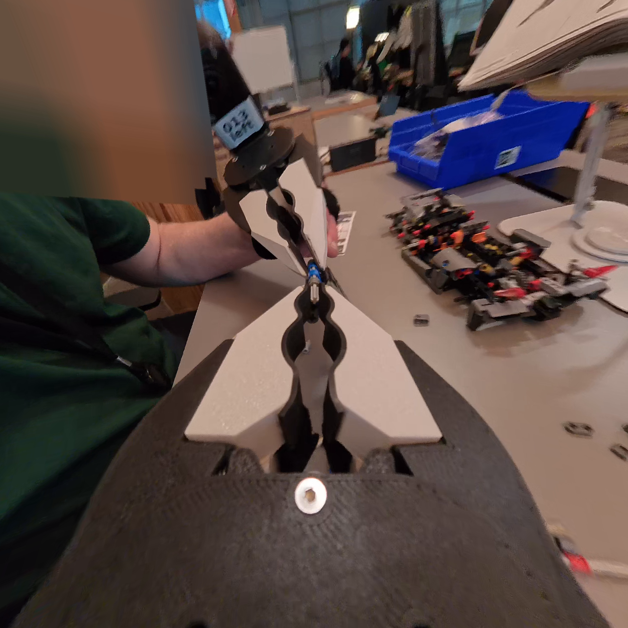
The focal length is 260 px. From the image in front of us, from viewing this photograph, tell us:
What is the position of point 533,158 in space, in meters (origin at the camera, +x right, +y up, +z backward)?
(0.437, 0.310, -0.525)

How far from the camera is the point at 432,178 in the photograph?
1.674ft

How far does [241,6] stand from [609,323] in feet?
25.108

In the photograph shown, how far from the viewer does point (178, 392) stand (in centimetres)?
7.5

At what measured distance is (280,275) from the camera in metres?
0.408

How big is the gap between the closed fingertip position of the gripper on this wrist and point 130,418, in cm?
23.2

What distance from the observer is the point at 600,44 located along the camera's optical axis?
9.21 inches

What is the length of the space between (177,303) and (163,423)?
84.1 centimetres

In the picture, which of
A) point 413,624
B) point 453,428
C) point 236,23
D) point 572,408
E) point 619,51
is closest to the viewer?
point 413,624

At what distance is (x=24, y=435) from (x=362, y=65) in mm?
6437

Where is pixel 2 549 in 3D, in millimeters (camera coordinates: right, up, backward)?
(-205, -155, -173)

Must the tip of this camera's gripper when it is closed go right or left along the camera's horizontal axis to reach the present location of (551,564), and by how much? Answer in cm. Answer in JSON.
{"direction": "right", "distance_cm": 4.0}

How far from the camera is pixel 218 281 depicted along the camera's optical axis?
1.406 ft

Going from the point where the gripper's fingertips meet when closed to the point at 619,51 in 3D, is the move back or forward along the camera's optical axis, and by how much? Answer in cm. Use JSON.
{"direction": "forward", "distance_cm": 8.3}

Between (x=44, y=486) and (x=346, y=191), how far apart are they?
65.6cm

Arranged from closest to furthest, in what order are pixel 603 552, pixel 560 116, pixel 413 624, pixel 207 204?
pixel 413 624
pixel 603 552
pixel 560 116
pixel 207 204

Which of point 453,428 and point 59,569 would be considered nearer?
point 59,569

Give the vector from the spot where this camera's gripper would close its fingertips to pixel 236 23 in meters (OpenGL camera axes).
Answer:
(-1.081, 4.050, -3.529)

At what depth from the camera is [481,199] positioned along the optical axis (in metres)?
0.472

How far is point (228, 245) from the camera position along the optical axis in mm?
374

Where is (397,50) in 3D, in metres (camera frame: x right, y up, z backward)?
(1.334, 4.190, -4.190)

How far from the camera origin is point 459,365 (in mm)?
244

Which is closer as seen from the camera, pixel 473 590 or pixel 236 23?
pixel 473 590

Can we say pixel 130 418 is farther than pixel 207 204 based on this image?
No

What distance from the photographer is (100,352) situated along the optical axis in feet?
0.828

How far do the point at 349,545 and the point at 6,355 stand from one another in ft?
0.921

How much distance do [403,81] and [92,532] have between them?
5.148 m
